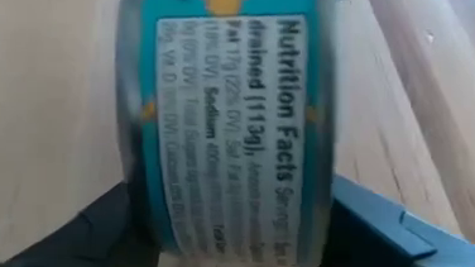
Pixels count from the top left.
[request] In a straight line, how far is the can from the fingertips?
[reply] 2.0 inches
